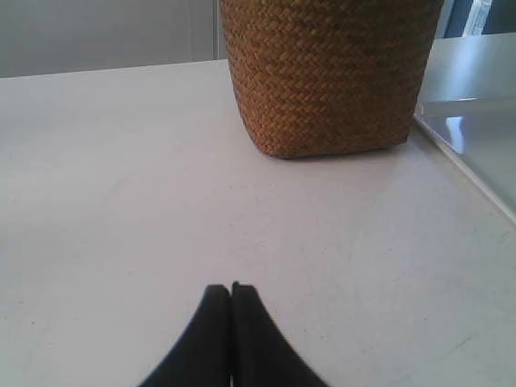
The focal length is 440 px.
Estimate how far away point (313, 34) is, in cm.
37.1
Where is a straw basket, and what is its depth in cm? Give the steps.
Pixel: (326, 74)
Edges: (231, 79), (422, 79)
Size in pixels = 422 - 231 = 191 px
Real size ≈ 18.4 cm
Distance from the camera = focal length * real size / size in pixels = 440 * 18.4 / 191 = 42.4 cm
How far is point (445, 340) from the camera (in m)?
0.286
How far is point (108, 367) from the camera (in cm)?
26.9
